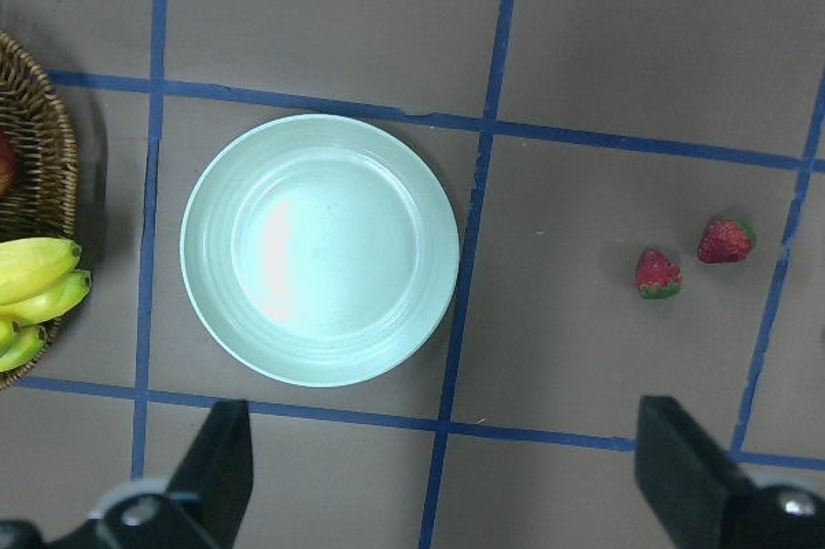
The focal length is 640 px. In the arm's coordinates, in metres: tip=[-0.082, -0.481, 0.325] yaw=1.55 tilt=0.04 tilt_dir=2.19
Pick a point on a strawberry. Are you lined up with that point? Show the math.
Strawberry: pixel (658, 275)
Going straight down, the gripper lands at: (407, 232)
Gap right in the picture: about 0.179 m
Gap up in the picture: about -0.032 m
Picture right, in the arm's axes = (cos(yaw), sin(yaw)) = (cos(1.55), sin(1.55)) = (0.021, 1.000)
Picture up, in the arm's axes = (-sin(yaw), cos(yaw)) = (-1.000, 0.021)
Move = gap right * picture right + gap up * picture up = 0.179 * (0.021, 1.000) + (-0.032) * (-1.000, 0.021) = (0.036, 0.178) m
New position = tip + move = (-0.082, -0.481) + (0.036, 0.178) = (-0.046, -0.303) m
Length of the move = sqrt(0.036^2 + 0.178^2) = 0.182 m
Lined up (within 0.02 m)? 0.182 >= 0.02, so no
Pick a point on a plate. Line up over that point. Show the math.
Plate: pixel (320, 238)
Going straight down, the gripper lands at: (407, 232)
Gap right in the picture: about -0.063 m
Gap up in the picture: about -0.003 m
Picture right, in the arm's axes = (cos(yaw), sin(yaw)) = (cos(1.55), sin(1.55)) = (0.021, 1.000)
Picture up, in the arm's axes = (-sin(yaw), cos(yaw)) = (-1.000, 0.021)
Move = gap right * picture right + gap up * picture up = -0.063 * (0.021, 1.000) + (-0.003) * (-1.000, 0.021) = (0.002, -0.063) m
New position = tip + move = (-0.082, -0.481) + (0.002, -0.063) = (-0.080, -0.544) m
Length of the move = sqrt(0.002^2 + (-0.063)^2) = 0.063 m
Already lined up (within 0.02 m)? 0.063 >= 0.02, so no
